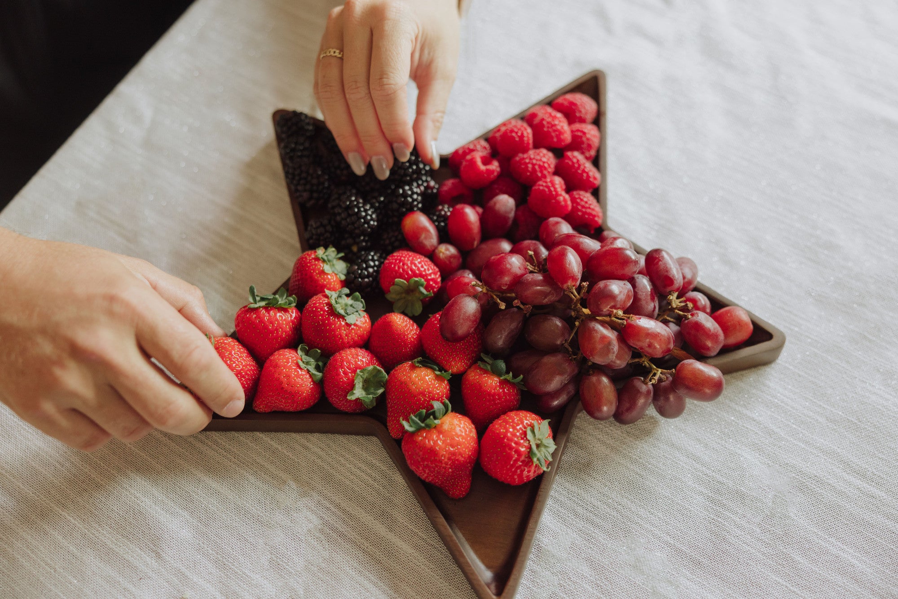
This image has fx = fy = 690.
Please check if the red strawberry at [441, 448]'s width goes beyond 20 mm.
yes
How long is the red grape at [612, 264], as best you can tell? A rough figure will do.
24 mm
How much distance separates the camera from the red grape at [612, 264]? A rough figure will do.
318 mm
